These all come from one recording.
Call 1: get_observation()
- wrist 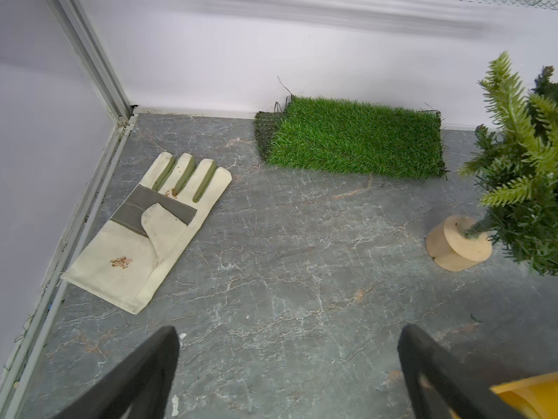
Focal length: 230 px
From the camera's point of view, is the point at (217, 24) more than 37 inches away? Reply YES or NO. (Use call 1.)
NO
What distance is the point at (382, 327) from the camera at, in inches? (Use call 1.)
13.4
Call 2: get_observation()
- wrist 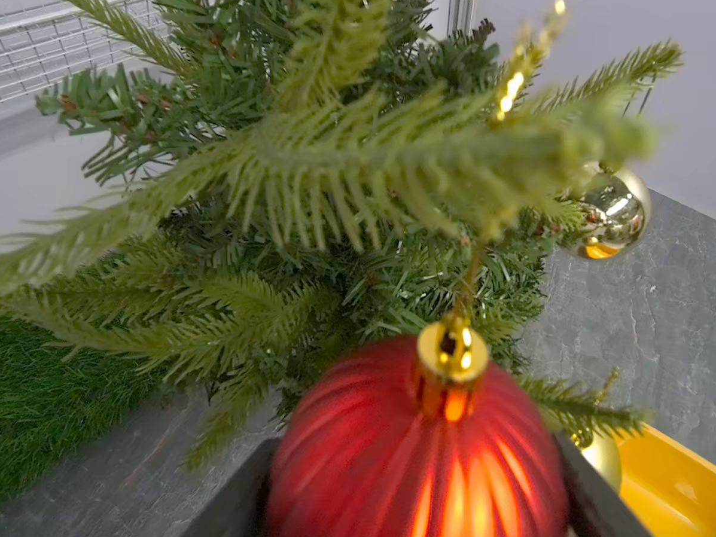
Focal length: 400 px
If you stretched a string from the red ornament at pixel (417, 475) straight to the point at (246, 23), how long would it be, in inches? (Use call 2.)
5.8
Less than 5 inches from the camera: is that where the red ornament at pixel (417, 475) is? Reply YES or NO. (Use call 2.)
YES
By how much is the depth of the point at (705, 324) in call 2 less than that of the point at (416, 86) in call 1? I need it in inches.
3.1
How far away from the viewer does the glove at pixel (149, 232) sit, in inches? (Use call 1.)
14.6
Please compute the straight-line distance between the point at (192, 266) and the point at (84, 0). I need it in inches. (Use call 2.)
4.1
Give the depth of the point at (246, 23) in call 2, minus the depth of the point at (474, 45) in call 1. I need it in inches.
-11.7
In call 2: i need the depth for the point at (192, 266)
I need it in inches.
7.3
